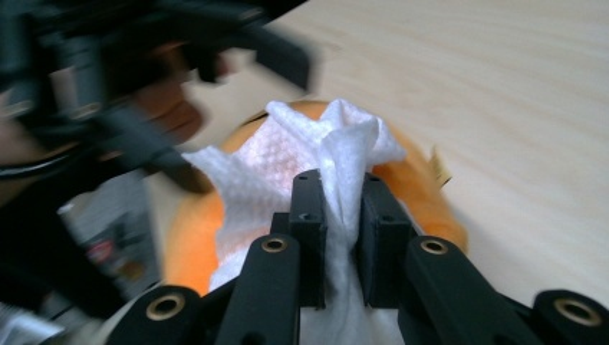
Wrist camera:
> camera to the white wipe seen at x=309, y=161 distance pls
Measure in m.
0.123 metres
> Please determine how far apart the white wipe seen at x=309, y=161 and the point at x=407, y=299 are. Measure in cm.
6.6 centimetres
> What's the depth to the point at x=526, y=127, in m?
0.212 metres
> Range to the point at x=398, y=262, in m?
0.074 metres
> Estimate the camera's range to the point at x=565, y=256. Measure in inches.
6.0 inches
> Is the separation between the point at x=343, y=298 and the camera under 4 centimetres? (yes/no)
No
